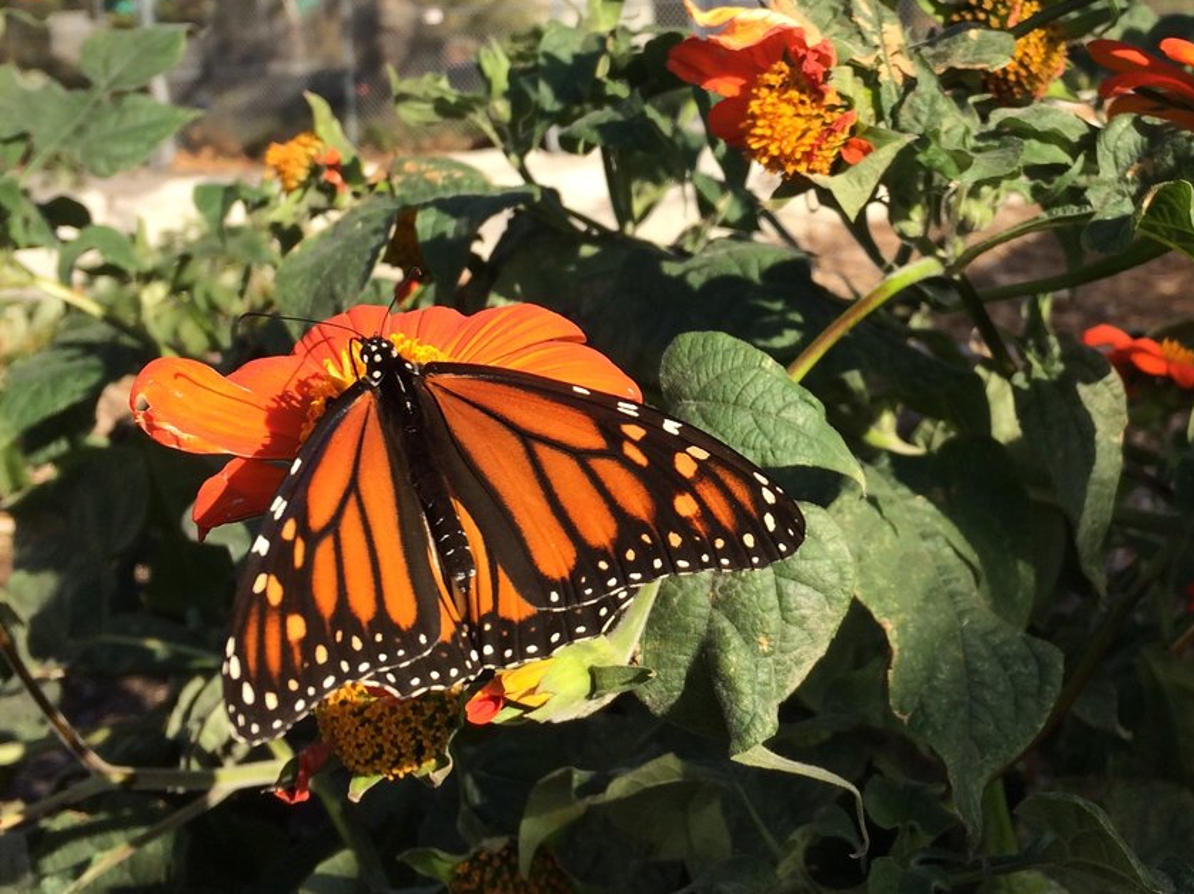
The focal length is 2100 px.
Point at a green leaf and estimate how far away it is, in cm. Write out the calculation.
Location: (946, 643)
Opposite edges: (869, 472), (977, 837)
Size in pixels = √((977 − 869)² + (837 − 472)²) = 381 px
True size ≈ 6.7 cm
Distance from the camera = focal length × true size ÷ size in pixels = 2100 × 6.7 ÷ 381 = 36.9 cm
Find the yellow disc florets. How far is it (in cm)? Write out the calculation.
Location: (388, 729)
Opposite edges: (318, 730), (455, 727)
Size in pixels = √((455 − 318)² + (730 − 727)²) = 137 px
True size ≈ 2.2 cm
Distance from the camera = focal length × true size ÷ size in pixels = 2100 × 2.2 ÷ 137 = 33.7 cm
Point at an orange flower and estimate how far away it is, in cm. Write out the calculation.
Location: (321, 372)
Opposite edges: (154, 437), (578, 330)
Size in pixels = √((578 − 154)² + (437 − 330)²) = 437 px
True size ≈ 7.1 cm
Distance from the camera = focal length × true size ÷ size in pixels = 2100 × 7.1 ÷ 437 = 34.1 cm
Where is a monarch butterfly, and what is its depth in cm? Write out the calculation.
Location: (475, 529)
Opposite edges: (236, 602), (749, 461)
Size in pixels = √((749 − 236)² + (602 − 461)²) = 532 px
True size ≈ 8.3 cm
Distance from the camera = focal length × true size ÷ size in pixels = 2100 × 8.3 ÷ 532 = 32.8 cm
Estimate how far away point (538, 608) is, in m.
0.32
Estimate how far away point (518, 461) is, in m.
0.34
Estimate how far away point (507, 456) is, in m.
0.34
